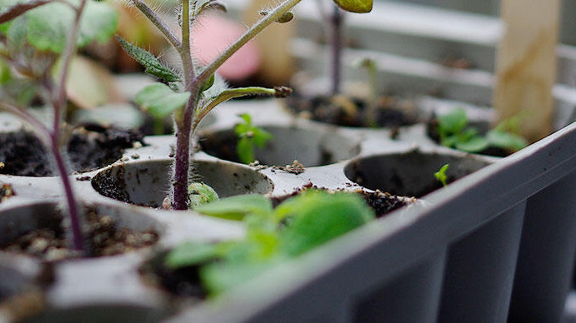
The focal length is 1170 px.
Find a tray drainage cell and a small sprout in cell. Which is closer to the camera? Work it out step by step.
Tray drainage cell: pixel (52, 234), depth ~ 29.0 cm
Small sprout in cell: pixel (473, 137), depth ~ 40.0 cm
Compare the depths: 29.0 < 40.0
Closer to the camera: tray drainage cell
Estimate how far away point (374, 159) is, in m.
0.377
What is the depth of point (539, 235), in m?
0.352
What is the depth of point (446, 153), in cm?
38.2
